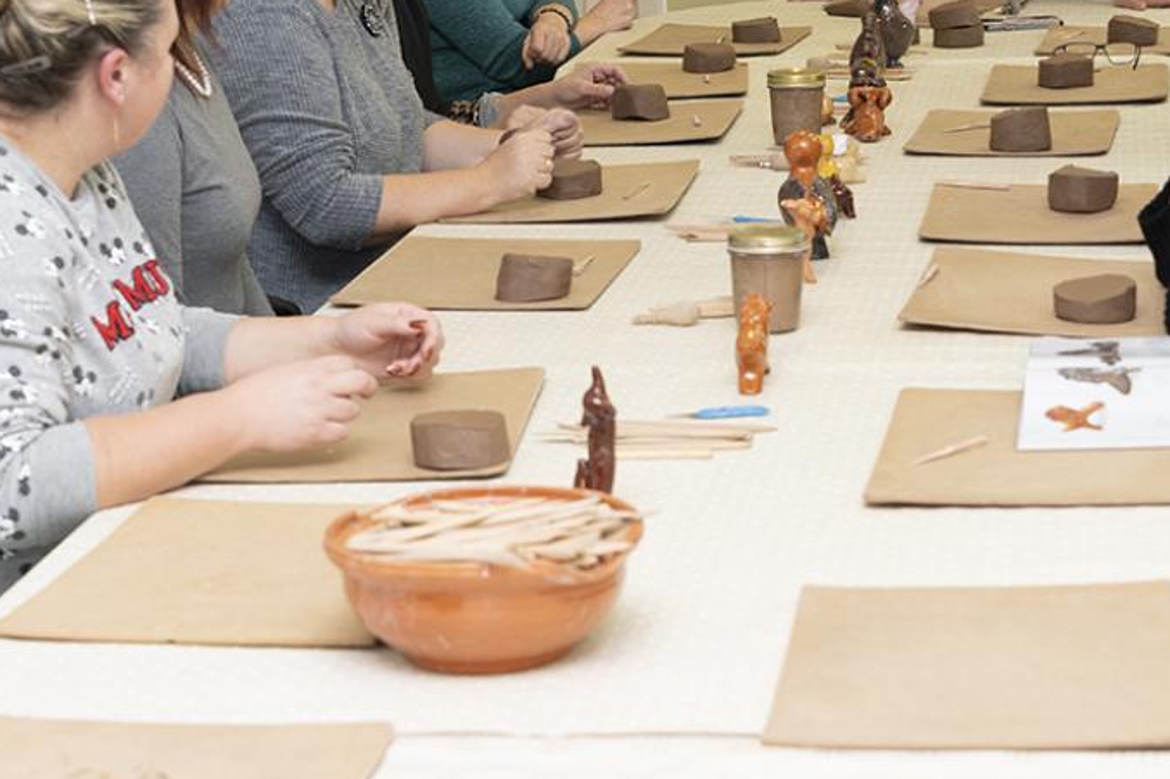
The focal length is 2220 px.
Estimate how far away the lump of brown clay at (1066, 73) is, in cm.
382.0
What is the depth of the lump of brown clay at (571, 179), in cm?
303.3
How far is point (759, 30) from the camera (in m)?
4.371
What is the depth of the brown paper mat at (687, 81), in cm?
397.5
